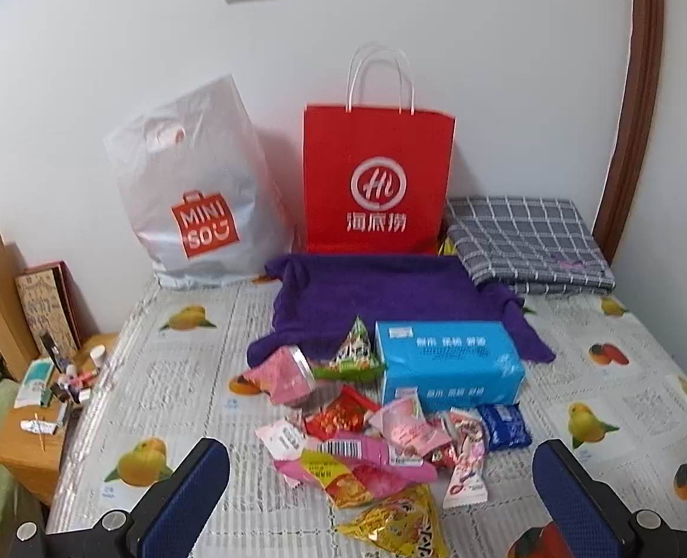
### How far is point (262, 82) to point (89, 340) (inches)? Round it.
28

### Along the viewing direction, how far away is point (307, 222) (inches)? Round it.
23

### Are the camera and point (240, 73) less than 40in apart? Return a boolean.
True

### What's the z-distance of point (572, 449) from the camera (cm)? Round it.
30

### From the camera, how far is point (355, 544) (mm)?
239

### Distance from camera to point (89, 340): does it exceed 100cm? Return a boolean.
False

